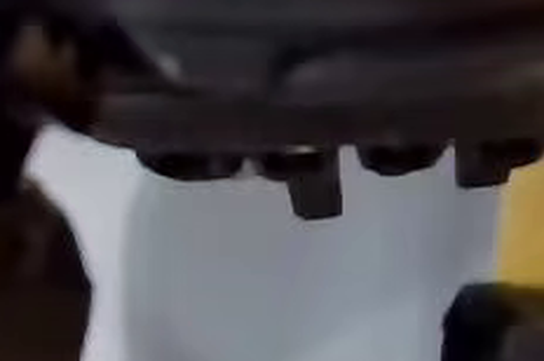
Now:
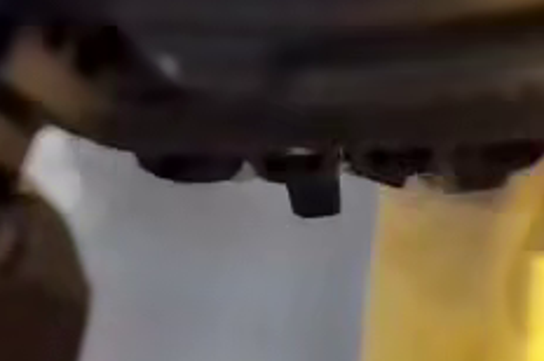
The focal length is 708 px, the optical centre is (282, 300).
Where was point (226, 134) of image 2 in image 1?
on the gripper
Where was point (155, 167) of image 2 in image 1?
on the gripper
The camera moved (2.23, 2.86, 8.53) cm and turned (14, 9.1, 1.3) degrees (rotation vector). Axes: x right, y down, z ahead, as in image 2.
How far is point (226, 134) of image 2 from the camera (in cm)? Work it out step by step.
Match in image 1: it moves with the camera, so can't triangulate
Estimated depth ≈ 7.6 cm
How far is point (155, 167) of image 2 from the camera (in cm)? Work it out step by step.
Match in image 1: it moves with the camera, so can't triangulate
Estimated depth ≈ 9.7 cm
